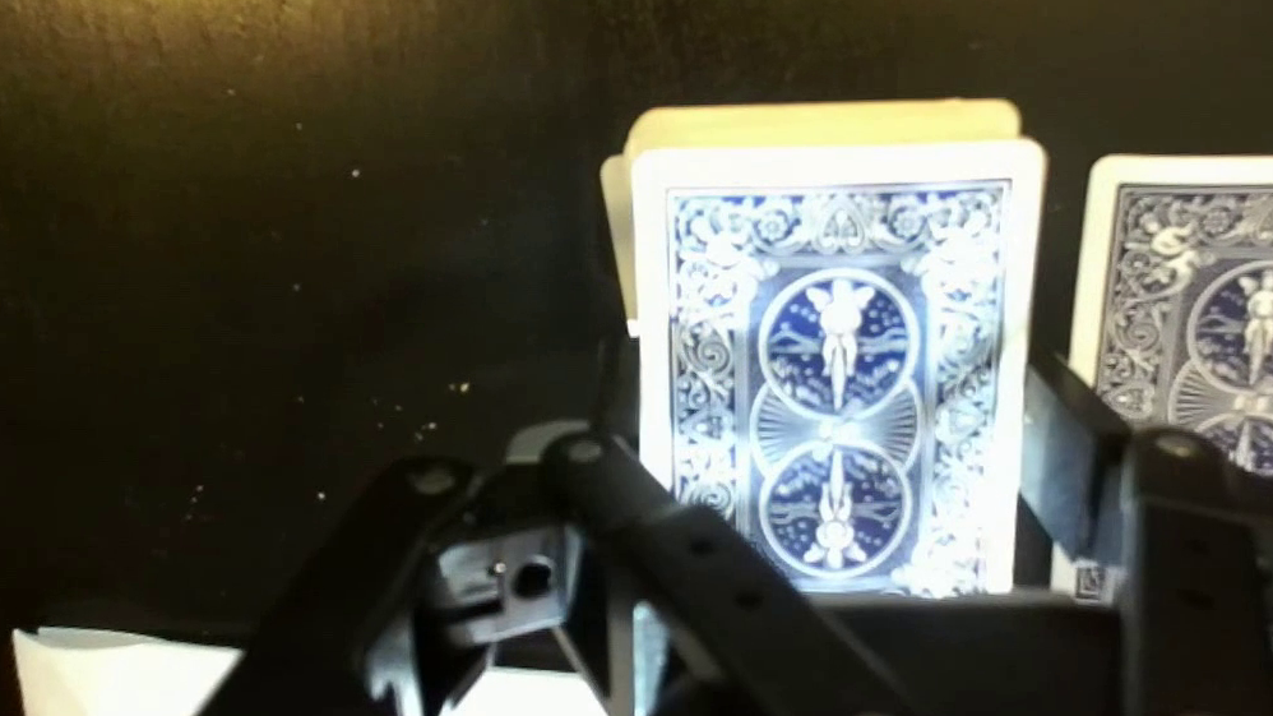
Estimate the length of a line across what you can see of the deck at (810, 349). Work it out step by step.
Physical size ≈ 6.2 cm
Edge pixels: (639, 349), (1026, 349)
Size in the image = 1026 − 639 = 387 px
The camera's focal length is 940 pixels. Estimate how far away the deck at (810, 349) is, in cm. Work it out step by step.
Distance from the camera = focal length × physical size ÷ size in the image = 940 × 6.2 ÷ 387 = 15.1 cm
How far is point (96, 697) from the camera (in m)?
0.202
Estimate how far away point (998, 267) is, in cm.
14.7
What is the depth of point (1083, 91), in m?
0.160
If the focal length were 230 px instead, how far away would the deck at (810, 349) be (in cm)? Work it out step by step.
Distance from the camera = focal length × physical size ÷ size in the image = 230 × 6.2 ÷ 387 = 3.7 cm
